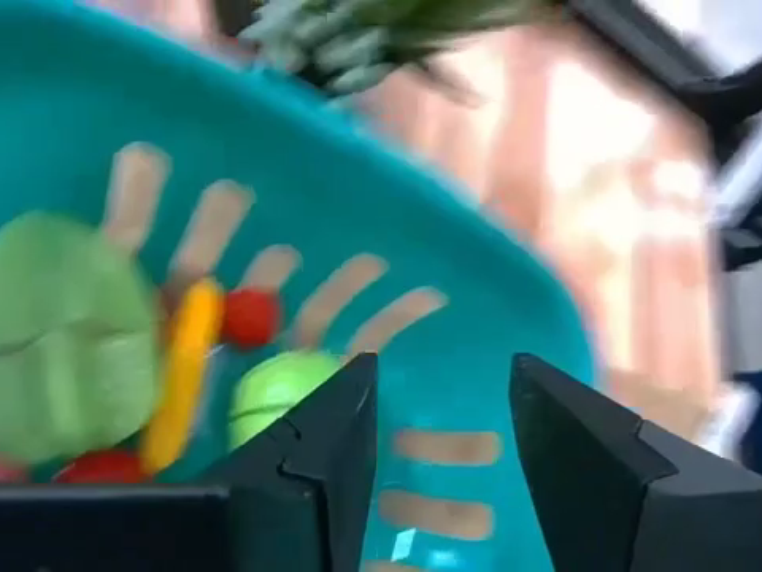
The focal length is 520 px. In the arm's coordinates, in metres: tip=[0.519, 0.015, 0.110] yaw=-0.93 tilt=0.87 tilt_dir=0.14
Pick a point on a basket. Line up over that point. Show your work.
Basket: pixel (48, 94)
Going straight down, the gripper lands at: (288, 435)
Offset right in the picture ~ -0.092 m
Offset up in the picture ~ 0.070 m
Picture right, in the arm's axes = (cos(yaw), sin(yaw)) = (cos(-0.93), sin(-0.93)) = (0.598, -0.802)
Picture up, in the arm's axes = (-sin(yaw), cos(yaw)) = (0.802, 0.598)
Move = offset right * picture right + offset up * picture up = -0.092 * (0.598, -0.802) + 0.070 * (0.802, 0.598) = (0.001, 0.116) m
Target = tip + move = (0.519, 0.015) + (0.001, 0.116) = (0.520, 0.131) m
Length of the move = sqrt(0.001**2 + 0.116**2) = 0.116 m
Lined up before the move (within 0.02 m)? 0.116 >= 0.02, so no
